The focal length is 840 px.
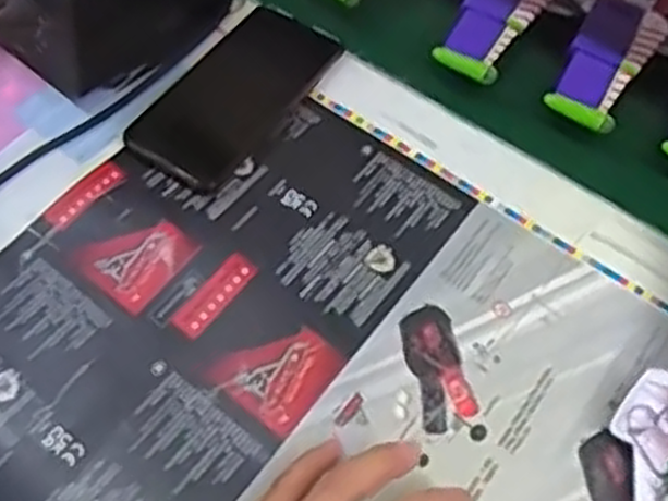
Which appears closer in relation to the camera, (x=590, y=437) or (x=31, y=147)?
(x=590, y=437)

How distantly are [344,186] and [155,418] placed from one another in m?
0.181

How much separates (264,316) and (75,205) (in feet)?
0.448

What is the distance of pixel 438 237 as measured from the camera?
0.512 meters

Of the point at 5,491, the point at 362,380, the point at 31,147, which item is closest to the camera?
the point at 5,491

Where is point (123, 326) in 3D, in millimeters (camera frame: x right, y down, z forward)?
(-118, 42, 465)

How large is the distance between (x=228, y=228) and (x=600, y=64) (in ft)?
0.893

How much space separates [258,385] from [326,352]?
0.041m

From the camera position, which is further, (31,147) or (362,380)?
(31,147)

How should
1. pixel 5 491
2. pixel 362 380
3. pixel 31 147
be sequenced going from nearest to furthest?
1. pixel 5 491
2. pixel 362 380
3. pixel 31 147

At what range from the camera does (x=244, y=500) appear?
0.421 metres

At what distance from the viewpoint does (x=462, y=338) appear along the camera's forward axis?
0.483 meters

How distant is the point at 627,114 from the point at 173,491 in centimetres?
36.2

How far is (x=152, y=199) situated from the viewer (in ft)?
1.654

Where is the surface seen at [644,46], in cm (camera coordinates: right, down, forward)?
(20.9, -14.0, 58.1)

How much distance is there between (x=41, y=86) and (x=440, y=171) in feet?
0.891

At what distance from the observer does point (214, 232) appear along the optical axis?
1.641ft

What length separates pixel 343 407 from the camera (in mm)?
452

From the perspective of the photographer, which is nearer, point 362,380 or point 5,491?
point 5,491

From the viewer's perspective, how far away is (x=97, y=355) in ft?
1.490

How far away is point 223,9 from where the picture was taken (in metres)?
0.593

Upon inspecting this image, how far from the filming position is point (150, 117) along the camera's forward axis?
20.94 inches

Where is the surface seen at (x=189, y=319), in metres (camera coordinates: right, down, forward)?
(-0.081, 0.038, 0.469)
